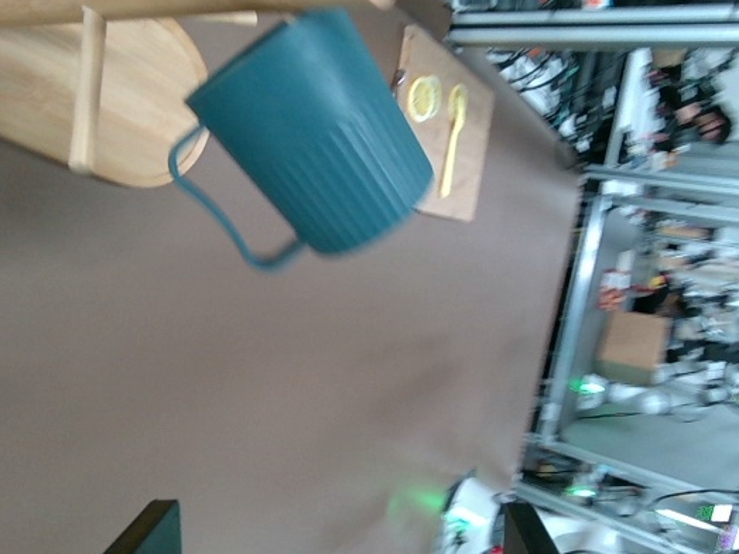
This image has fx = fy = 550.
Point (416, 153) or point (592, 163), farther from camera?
Point (592, 163).
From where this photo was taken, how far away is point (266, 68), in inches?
8.0 in.
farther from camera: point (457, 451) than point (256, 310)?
Yes.
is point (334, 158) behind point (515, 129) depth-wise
No.
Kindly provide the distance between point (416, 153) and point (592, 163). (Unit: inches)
74.6 in.
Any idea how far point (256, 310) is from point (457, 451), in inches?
34.5 in.
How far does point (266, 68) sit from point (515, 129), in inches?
42.7 in.
